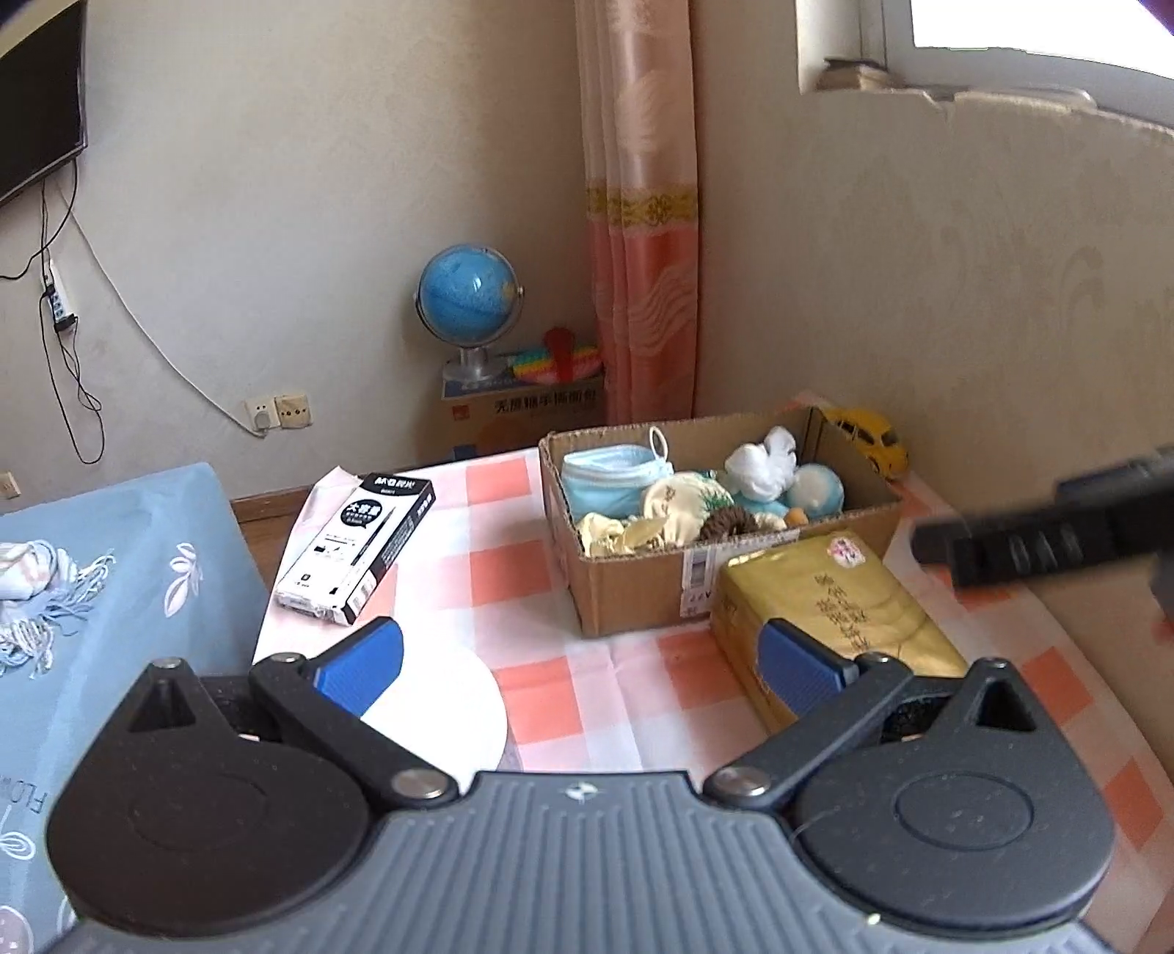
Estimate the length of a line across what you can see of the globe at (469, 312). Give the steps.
Physical size ≈ 20.5 cm
Endpoints: (429, 330), (522, 289)
Apparent size = √((522 - 429)² + (330 - 289)²) = 102 px
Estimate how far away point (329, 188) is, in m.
0.97
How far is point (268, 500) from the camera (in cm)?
133.1
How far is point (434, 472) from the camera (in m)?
0.50
